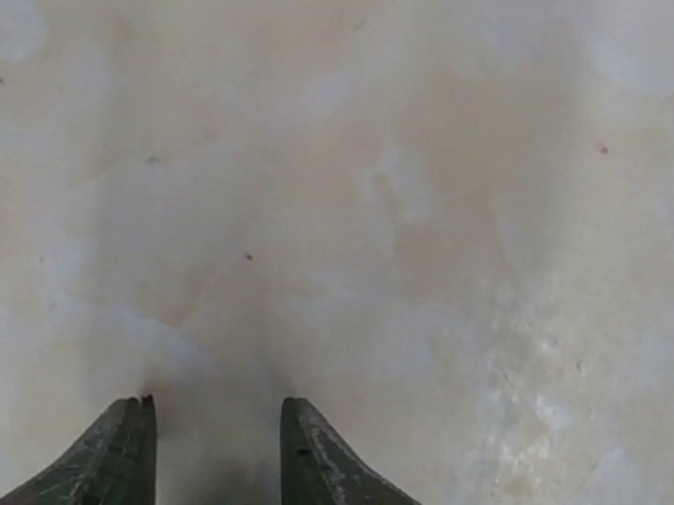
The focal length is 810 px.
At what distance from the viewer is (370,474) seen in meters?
0.10

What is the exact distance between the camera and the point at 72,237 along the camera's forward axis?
0.475 feet

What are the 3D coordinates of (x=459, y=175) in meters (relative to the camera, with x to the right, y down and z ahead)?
(0.021, -0.013, 0.150)

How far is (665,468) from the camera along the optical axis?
0.16 meters

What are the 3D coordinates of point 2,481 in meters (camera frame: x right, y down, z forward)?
(-0.064, 0.044, 0.147)

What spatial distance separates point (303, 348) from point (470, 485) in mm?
41

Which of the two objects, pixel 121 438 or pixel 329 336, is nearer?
pixel 121 438

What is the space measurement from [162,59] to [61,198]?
0.03 meters

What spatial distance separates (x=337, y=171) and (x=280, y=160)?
1.0 cm

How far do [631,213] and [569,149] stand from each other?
0.02m

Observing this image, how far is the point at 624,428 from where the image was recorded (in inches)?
6.11

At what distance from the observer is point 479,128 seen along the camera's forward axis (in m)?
0.15

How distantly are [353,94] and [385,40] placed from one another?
1.1 cm

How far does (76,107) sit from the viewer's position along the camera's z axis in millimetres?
143

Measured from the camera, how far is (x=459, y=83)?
0.487 feet

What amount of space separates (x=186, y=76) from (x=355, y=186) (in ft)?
0.12

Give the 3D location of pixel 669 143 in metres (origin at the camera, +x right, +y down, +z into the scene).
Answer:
(0.058, -0.019, 0.152)

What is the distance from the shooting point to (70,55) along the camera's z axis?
0.14 m

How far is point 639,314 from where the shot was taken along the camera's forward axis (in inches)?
6.06
